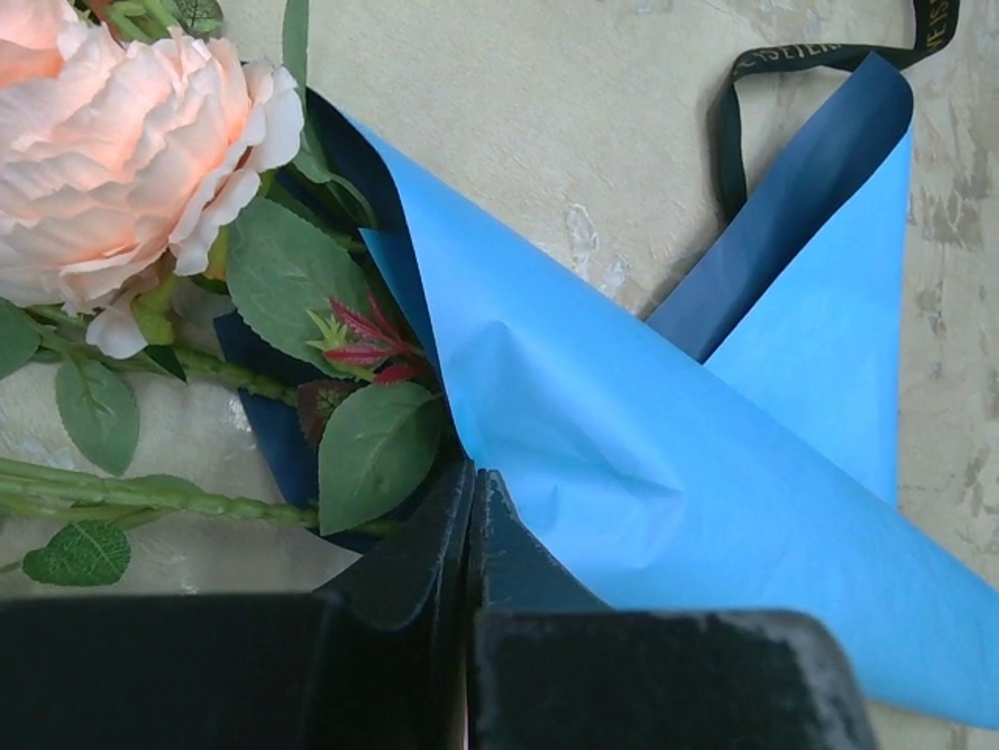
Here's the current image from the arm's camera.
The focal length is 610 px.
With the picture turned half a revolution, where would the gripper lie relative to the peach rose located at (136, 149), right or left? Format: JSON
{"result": "left"}
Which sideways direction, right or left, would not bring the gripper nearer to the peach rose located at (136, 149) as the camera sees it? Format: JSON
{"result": "right"}
